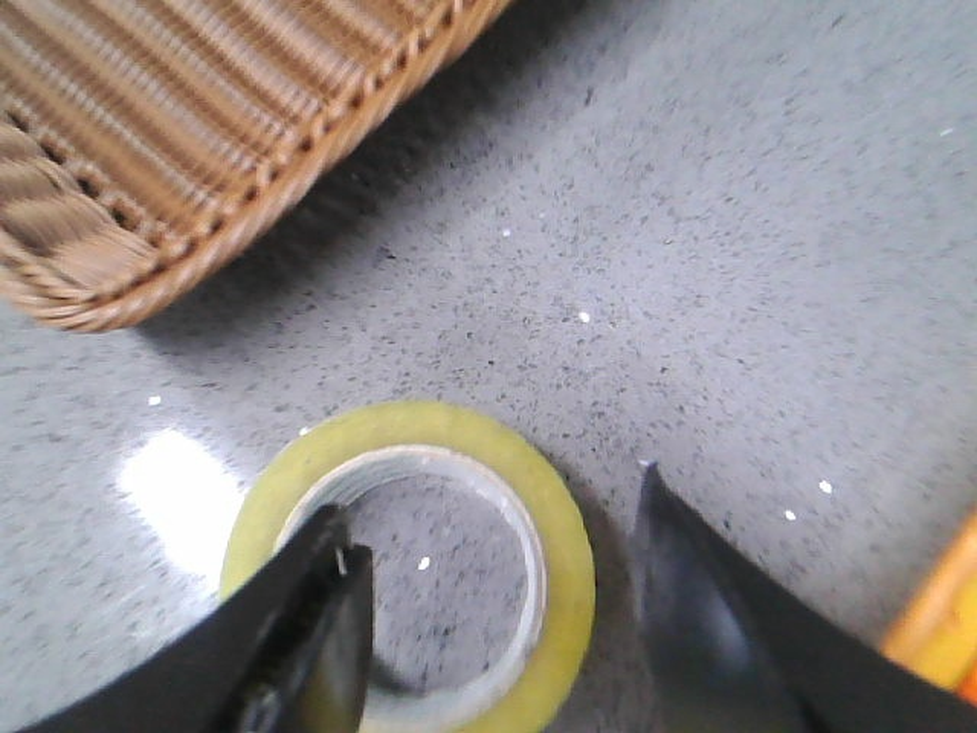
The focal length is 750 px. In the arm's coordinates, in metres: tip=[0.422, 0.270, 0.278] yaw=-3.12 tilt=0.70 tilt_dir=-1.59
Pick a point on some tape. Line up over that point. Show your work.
Tape: pixel (371, 443)
Spot straight below the gripper: (489, 589)
Error right in the picture ≈ -0.036 m
Error up in the picture ≈ 0.042 m
Picture right, in the arm's axes = (cos(yaw), sin(yaw)) = (cos(-3.12), sin(-3.12)) = (-1.000, -0.022)
Picture up, in the arm's axes = (-sin(yaw), cos(yaw)) = (0.022, -1.000)
Move = error right · picture right + error up · picture up = -0.036 · (-1.000, -0.022) + 0.042 · (0.022, -1.000) = (0.037, -0.041) m
Target = tip + move = (0.422, 0.270) + (0.037, -0.041) = (0.459, 0.229) m
Length of the move = √(0.037² + (-0.041)²) = 0.055 m
Lined up already (within 0.02 m)? 0.055 ≥ 0.02, so no
